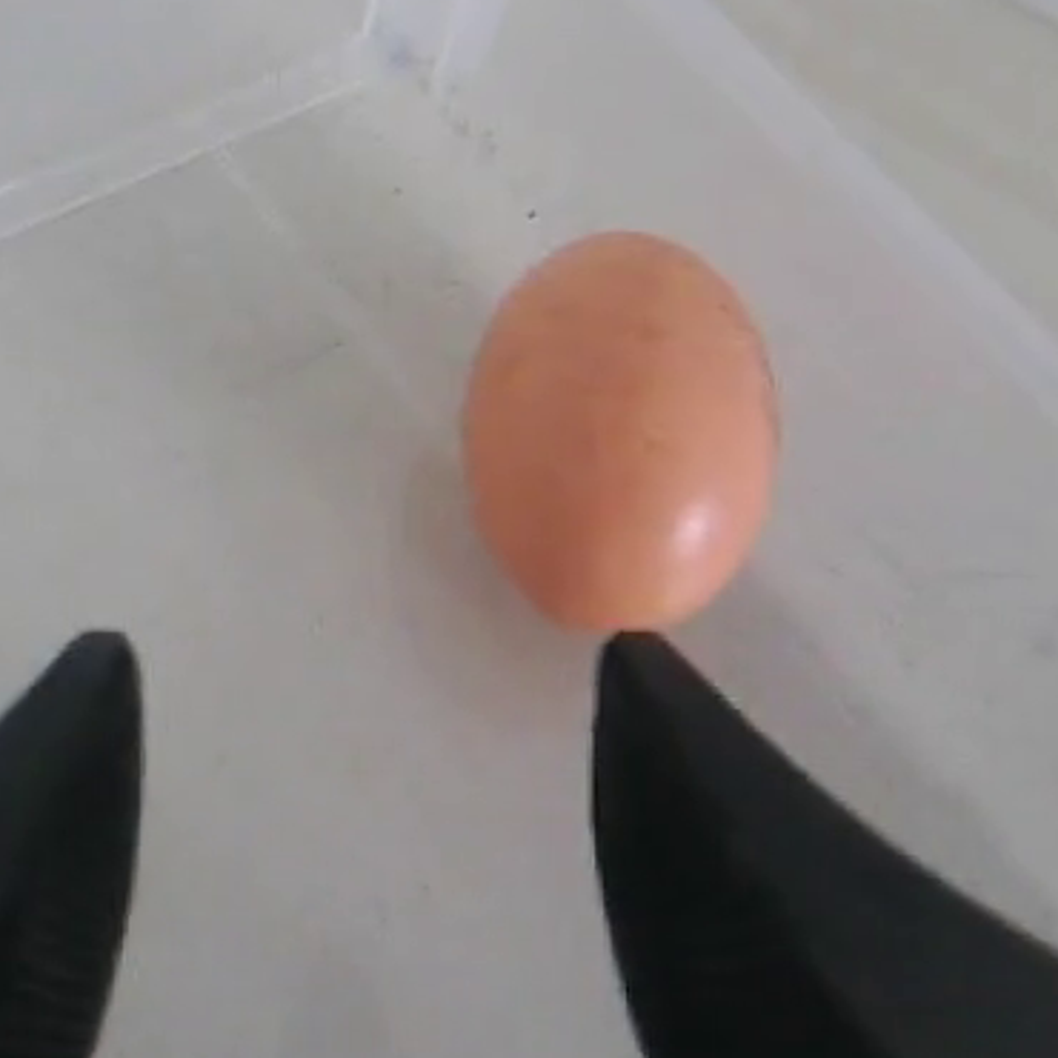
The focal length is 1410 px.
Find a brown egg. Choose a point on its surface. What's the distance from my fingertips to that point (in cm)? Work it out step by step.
Where the fingertips would meet: at (384, 726), depth ≈ 12.0 cm
Brown egg: at (619, 404), depth ≈ 17.6 cm
Ahead = object depth − fingertip depth = 17.6 − 12.0 = 5.6 cm
Right of the fingertips ≈ 2.9 cm
Down from the fingertips ≈ -2.5 cm
Distance = √(ahead² + right² + down²) = √(5.6² + 2.9² + (-2.5)²) = 6.8 cm
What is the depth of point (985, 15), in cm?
32.0
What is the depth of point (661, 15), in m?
0.299
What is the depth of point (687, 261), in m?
0.192
